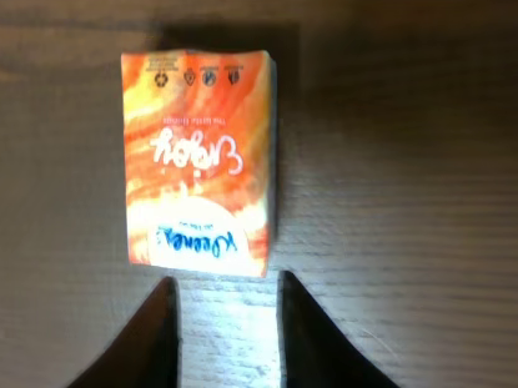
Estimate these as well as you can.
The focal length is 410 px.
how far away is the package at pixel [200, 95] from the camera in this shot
13.0 cm
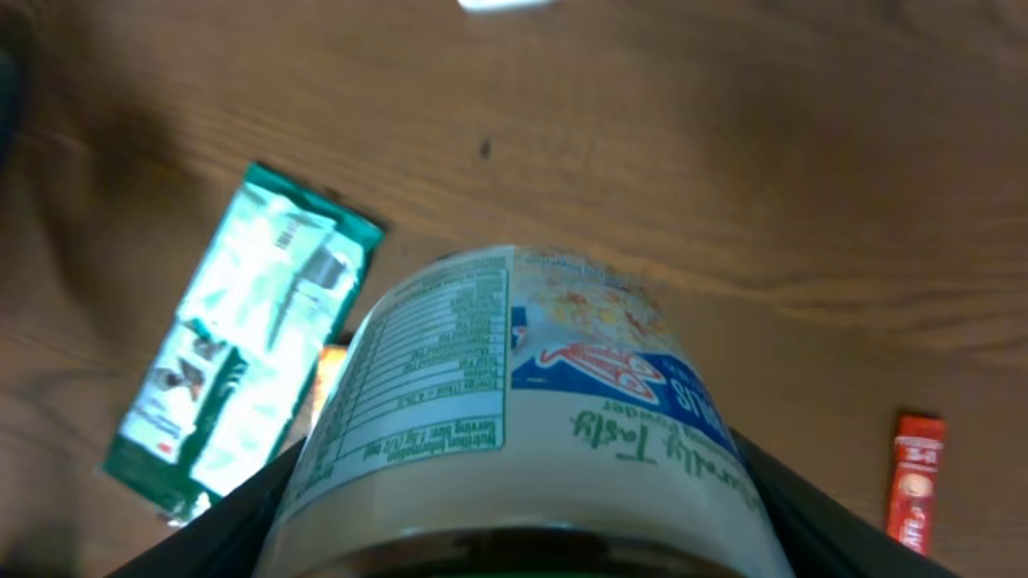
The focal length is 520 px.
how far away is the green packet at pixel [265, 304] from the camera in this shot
41.4 cm
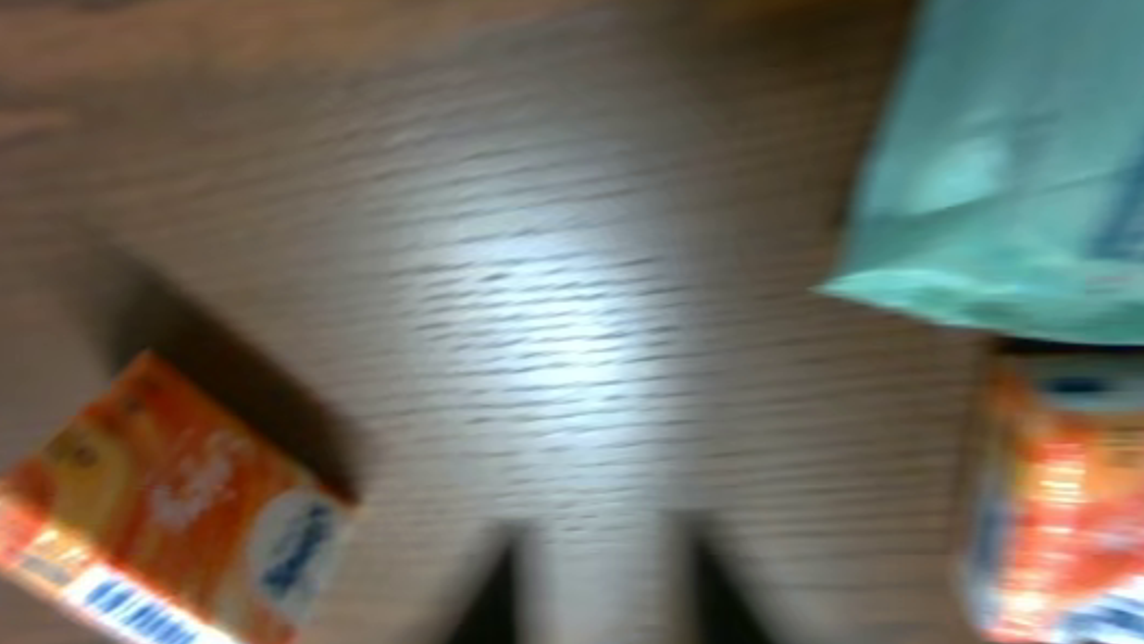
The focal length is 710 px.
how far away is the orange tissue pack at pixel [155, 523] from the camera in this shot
16.3 cm
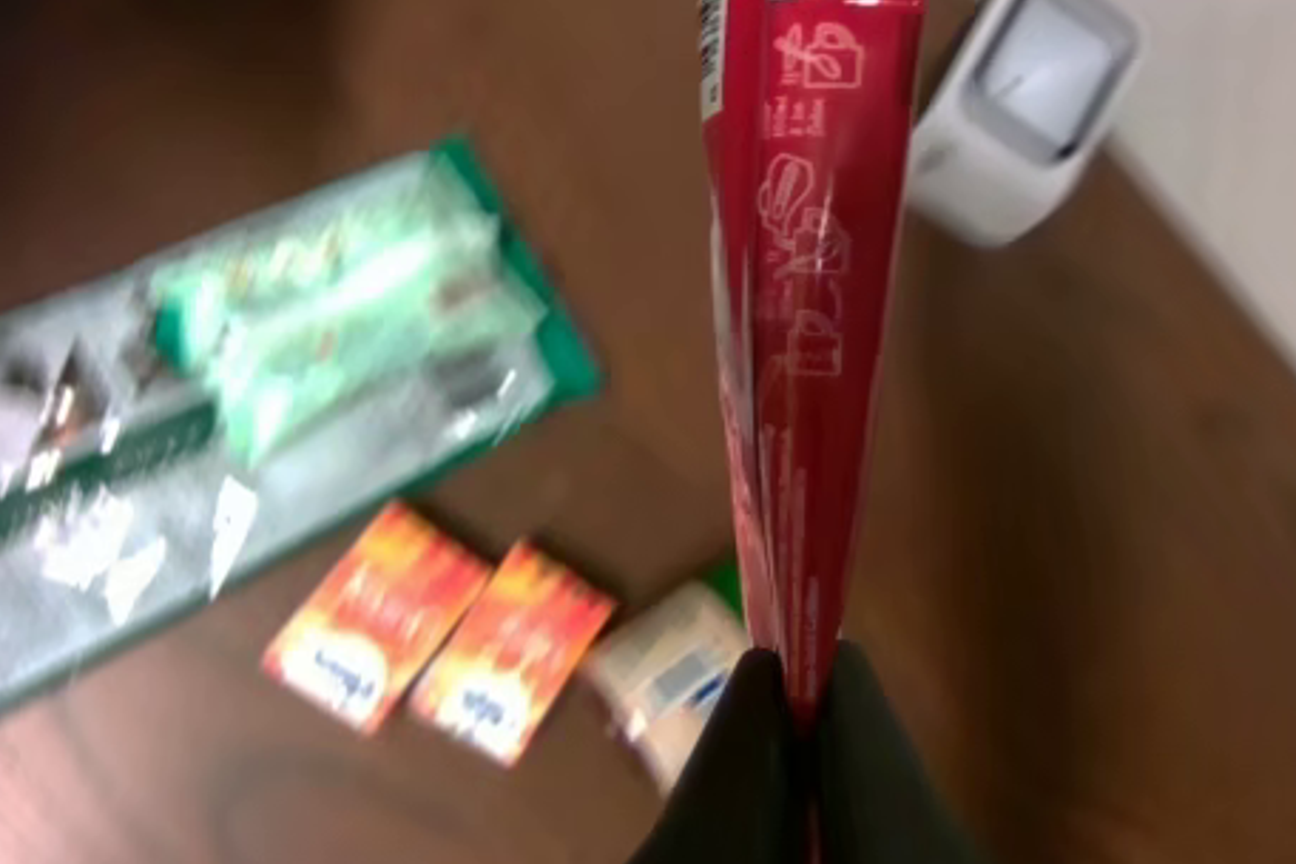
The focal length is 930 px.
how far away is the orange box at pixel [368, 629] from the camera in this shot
36.2 cm
